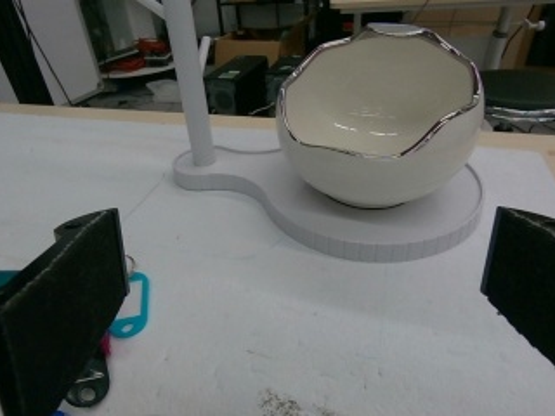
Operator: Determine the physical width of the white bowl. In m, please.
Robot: 0.127
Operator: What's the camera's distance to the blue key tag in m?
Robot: 0.221
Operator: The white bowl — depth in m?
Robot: 0.297
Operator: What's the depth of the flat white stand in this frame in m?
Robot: 0.254
